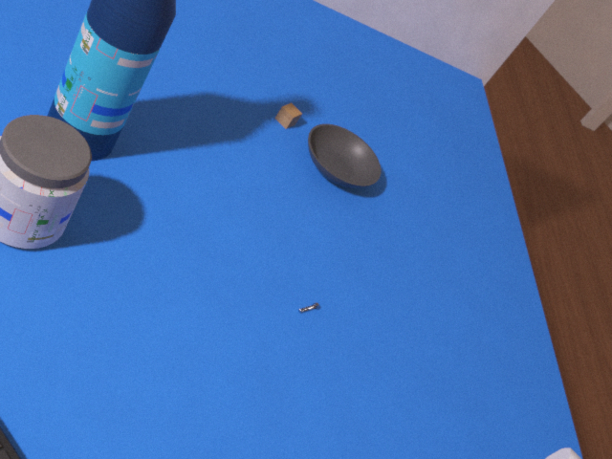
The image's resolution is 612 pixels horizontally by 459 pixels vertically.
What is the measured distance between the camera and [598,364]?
2416mm

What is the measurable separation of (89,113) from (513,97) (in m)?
2.724

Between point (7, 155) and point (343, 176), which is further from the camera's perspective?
point (343, 176)

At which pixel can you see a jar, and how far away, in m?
(39, 179), 0.702 m

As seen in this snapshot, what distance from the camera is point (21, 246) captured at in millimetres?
757

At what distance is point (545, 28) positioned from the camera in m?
3.712

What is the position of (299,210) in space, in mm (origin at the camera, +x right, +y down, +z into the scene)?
(-7, -22, 995)

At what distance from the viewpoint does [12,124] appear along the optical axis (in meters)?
0.720

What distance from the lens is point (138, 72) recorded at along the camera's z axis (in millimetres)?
805

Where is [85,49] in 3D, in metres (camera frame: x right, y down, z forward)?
(-0.210, -0.171, 0.789)

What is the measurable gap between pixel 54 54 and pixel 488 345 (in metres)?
0.616

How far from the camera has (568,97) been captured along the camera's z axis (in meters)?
3.576

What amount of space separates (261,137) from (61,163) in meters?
0.372

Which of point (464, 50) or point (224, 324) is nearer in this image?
point (224, 324)

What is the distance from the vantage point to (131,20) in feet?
2.474

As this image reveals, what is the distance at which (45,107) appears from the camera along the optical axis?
2.949 feet

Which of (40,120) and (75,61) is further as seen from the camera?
(75,61)

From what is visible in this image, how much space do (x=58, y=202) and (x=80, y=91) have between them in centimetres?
14.2
